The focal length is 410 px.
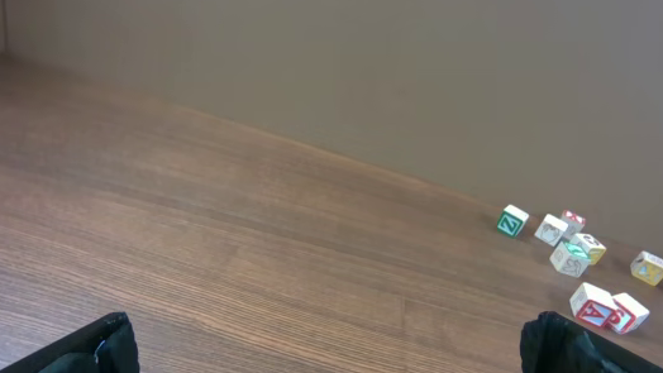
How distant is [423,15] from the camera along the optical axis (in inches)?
21.06

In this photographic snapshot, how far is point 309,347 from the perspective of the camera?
309 mm

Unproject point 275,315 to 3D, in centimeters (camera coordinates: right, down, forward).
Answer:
(-4.5, 10.3, 32.6)

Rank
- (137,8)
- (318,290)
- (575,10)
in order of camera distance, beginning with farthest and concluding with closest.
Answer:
(137,8)
(575,10)
(318,290)

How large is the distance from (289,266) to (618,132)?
1.651 ft

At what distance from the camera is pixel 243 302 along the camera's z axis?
0.329 metres

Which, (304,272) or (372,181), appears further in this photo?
(372,181)

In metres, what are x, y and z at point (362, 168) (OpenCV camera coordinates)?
(0.046, -0.026, 0.614)

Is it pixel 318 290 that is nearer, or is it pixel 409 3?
pixel 318 290

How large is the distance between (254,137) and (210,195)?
179 mm

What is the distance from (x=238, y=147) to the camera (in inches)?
22.10

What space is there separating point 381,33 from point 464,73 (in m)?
0.127

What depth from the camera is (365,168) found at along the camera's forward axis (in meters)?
0.616

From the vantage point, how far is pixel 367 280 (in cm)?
39.5

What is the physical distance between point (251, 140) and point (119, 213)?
0.244m

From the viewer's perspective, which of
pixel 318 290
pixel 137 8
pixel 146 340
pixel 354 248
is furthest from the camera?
pixel 137 8

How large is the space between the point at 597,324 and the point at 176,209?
1.494 feet

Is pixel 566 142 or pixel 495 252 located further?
pixel 566 142

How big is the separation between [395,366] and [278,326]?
9.5 cm

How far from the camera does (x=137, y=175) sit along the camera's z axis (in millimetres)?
441

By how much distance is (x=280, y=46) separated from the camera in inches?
22.75

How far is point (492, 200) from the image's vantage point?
64.0 cm

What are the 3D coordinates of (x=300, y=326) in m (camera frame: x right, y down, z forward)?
(-0.024, 0.111, 0.324)
